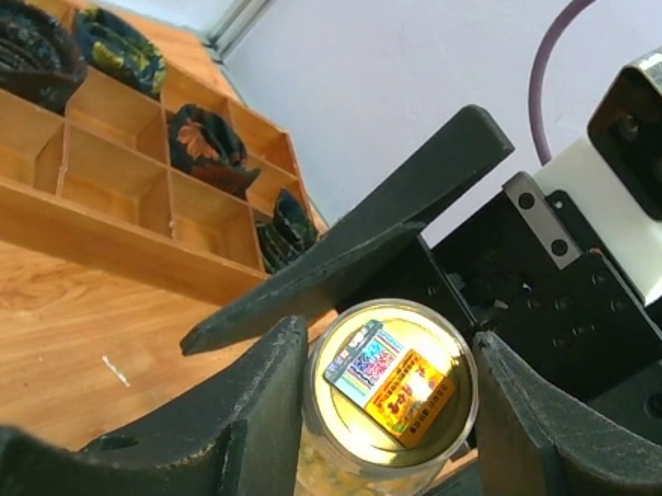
Query: Give the 3D distance separating the spot at x=578, y=61 and the spot at x=557, y=267. Tell me briefly.
Result: 57.2 cm or so.
Query: does the spot at x=362, y=336 exceed 6 cm in distance from the camera
Result: yes
Query: Say the depth of the spot at x=177, y=469. Tell me briefly.
Result: 6.3 cm or so.
Query: Which is closer: the spot at x=223, y=361, the spot at x=578, y=61? Tell me briefly.
Result: The spot at x=223, y=361, it seems.
